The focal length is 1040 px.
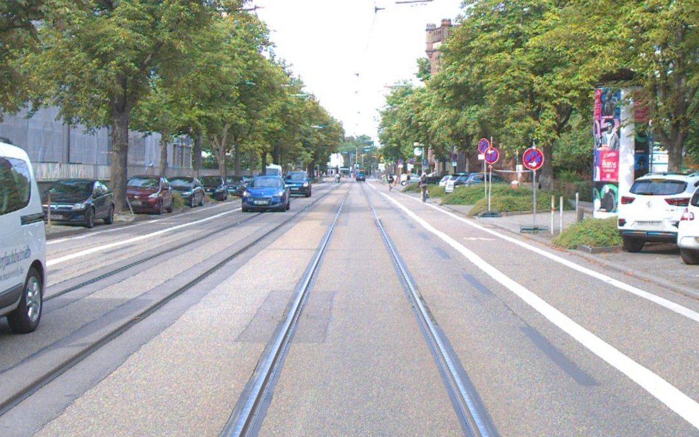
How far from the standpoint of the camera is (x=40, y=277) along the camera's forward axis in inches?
399

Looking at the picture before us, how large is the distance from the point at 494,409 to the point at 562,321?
4.57m

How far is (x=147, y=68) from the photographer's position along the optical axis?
37.2 meters

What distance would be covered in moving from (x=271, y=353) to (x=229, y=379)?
3.58 ft

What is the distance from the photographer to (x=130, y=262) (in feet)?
59.5

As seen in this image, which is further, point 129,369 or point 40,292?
point 40,292

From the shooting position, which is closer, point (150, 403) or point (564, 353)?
point (150, 403)

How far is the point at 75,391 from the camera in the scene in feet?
23.9

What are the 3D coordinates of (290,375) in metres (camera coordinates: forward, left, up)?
(8.00, 0.45, -1.14)

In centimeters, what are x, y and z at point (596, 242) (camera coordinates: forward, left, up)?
(2273, -538, -51)

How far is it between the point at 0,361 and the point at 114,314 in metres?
2.79

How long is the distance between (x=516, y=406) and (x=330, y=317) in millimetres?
4496

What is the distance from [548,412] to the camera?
6.87m

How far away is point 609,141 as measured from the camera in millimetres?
29169

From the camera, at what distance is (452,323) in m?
10.9

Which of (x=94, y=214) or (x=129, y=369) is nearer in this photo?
(x=129, y=369)

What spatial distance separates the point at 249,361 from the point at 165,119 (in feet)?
126

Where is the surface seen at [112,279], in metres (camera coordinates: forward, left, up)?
(15.18, 3.41, -0.84)

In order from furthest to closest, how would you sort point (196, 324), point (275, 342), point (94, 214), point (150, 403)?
point (94, 214), point (196, 324), point (275, 342), point (150, 403)

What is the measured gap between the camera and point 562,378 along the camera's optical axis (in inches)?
315

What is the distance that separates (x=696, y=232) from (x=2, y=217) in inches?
517

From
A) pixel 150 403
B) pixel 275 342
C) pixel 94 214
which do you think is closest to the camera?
pixel 150 403

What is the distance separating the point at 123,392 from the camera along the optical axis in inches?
290
